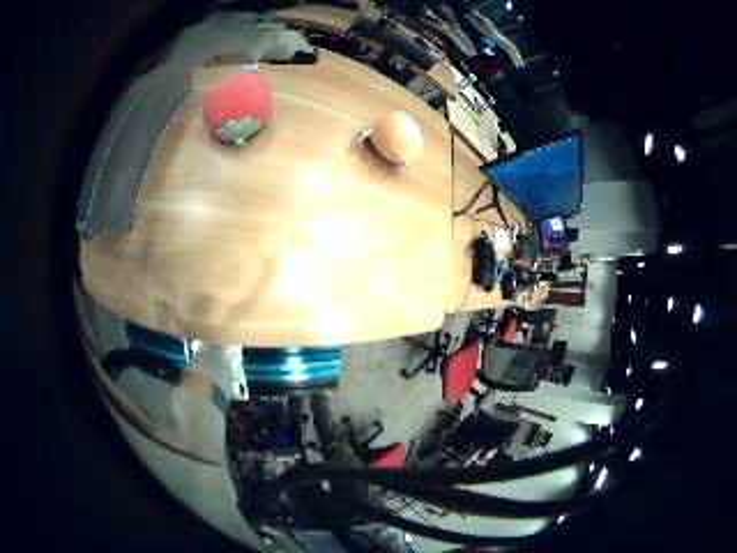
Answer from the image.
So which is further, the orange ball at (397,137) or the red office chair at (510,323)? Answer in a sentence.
My answer is the red office chair.
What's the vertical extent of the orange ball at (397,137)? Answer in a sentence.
I'd say 0.101 m.
